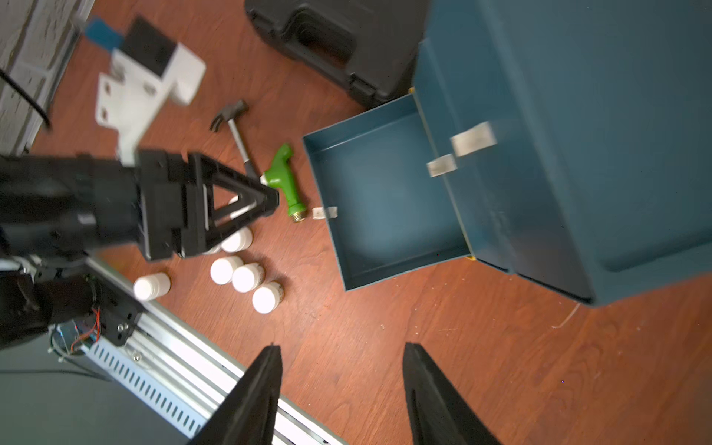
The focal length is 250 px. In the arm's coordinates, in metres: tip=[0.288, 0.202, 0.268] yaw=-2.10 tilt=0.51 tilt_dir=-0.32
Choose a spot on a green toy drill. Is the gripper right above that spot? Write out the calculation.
Green toy drill: pixel (278, 177)
Spot straight below the gripper: (368, 265)
Error right in the image: about -0.125 m
Error up in the image: about 0.113 m
Image right, in the arm's axes = (cos(yaw), sin(yaw)) = (cos(-2.10), sin(-2.10)) = (-0.505, -0.863)
Image up, in the arm's axes = (-sin(yaw), cos(yaw)) = (0.863, -0.505)
Move = error right * image right + error up * image up = -0.125 * (-0.505, -0.863) + 0.113 * (0.863, -0.505) = (0.161, 0.051) m
New position = tip + move = (0.288, 0.202) + (0.161, 0.051) = (0.449, 0.253) m
Distance to move = sqrt(0.161^2 + 0.051^2) = 0.169 m
Lined up (within 0.02 m)? 0.169 >= 0.02, so no
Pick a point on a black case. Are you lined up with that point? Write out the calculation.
Black case: pixel (354, 39)
Spot straight below the gripper: (368, 265)
Error right in the image: about -0.017 m
Error up in the image: about 0.252 m
Image right, in the arm's axes = (cos(yaw), sin(yaw)) = (cos(-2.10), sin(-2.10)) = (-0.505, -0.863)
Image up, in the arm's axes = (-sin(yaw), cos(yaw)) = (0.863, -0.505)
Move = error right * image right + error up * image up = -0.017 * (-0.505, -0.863) + 0.252 * (0.863, -0.505) = (0.226, -0.113) m
New position = tip + move = (0.288, 0.202) + (0.226, -0.113) = (0.514, 0.089) m
Distance to move = sqrt(0.226^2 + (-0.113)^2) = 0.253 m
Lined up (within 0.02 m)? 0.253 >= 0.02, so no
